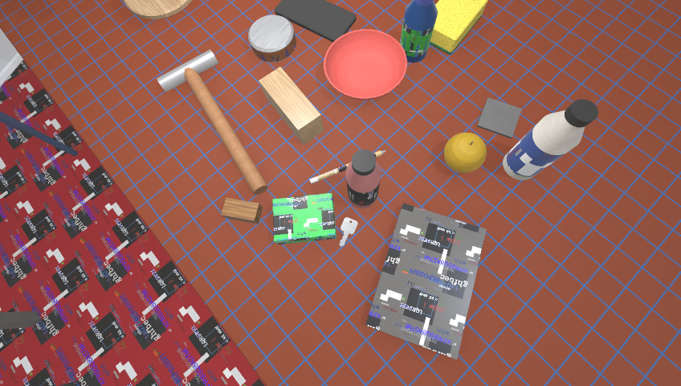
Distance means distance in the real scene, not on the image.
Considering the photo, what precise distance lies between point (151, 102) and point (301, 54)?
0.293 metres

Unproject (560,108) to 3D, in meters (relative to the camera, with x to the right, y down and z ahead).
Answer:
(0.375, -0.143, 0.563)

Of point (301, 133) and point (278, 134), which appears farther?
point (278, 134)

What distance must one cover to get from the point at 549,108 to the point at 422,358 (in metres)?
0.458

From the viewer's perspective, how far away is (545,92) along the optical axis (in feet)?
1.883

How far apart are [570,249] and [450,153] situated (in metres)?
0.228

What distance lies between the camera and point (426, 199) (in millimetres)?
528

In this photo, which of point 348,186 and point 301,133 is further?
point 301,133

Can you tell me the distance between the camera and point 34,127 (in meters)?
1.706

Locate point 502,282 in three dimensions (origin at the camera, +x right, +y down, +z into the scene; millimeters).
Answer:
(236, 131, 483)

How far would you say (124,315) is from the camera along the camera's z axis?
139.3cm

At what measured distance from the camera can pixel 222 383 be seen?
1.293m

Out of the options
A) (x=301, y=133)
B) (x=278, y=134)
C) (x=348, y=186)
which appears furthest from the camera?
(x=278, y=134)

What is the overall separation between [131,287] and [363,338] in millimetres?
1352

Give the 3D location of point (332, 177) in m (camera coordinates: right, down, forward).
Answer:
(-0.013, -0.026, 0.548)

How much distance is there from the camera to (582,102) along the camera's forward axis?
0.385 m

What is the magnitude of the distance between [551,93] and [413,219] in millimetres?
339

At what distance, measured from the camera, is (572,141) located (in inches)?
16.17

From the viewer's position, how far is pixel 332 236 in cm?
49.9

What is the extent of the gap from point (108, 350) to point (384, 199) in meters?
1.457

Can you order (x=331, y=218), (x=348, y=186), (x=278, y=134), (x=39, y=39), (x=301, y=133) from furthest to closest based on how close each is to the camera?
(x=39, y=39) > (x=278, y=134) > (x=301, y=133) > (x=331, y=218) > (x=348, y=186)

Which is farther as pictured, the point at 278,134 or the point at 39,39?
the point at 39,39

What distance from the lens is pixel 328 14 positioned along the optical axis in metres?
0.643
